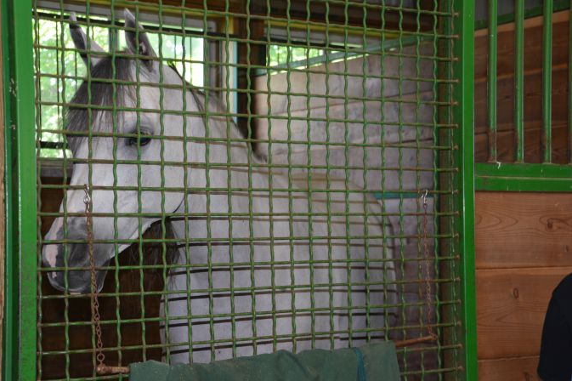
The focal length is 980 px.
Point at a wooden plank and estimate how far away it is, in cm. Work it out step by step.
Pixel: (513, 309)
Edge pixels: (487, 358), (535, 269)
Size in pixels = √((535 − 487)² + (358 − 269)²) = 101 px
Actual size ≈ 24.1 cm
Distance from the camera = focal length × actual size ÷ size in pixels = 980 × 24.1 ÷ 101 = 233.8 cm
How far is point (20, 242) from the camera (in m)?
1.745
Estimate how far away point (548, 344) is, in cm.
208.4
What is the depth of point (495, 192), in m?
2.322
